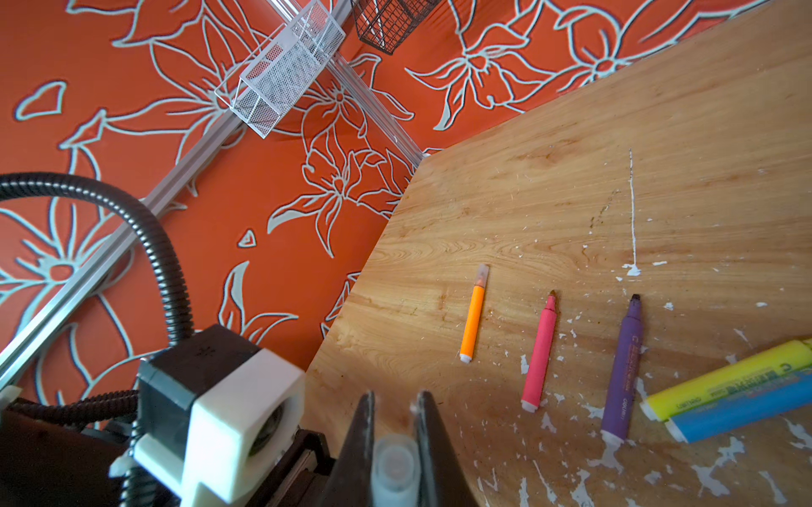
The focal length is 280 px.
Which is the closer of the orange pen @ x=472, y=324 and the yellow pen @ x=724, y=377 to the gripper's fingertips? Return JSON.

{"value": "yellow pen"}

Which side of the yellow pen @ x=724, y=377 is the pink pen @ x=540, y=355 on in the image, left or right? Return JSON.

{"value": "left"}

Is the yellow pen @ x=724, y=377 positioned nearer to the camera than the pink pen @ x=540, y=355, or farther away from it? Answer with closer or farther. Return JSON.

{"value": "closer"}

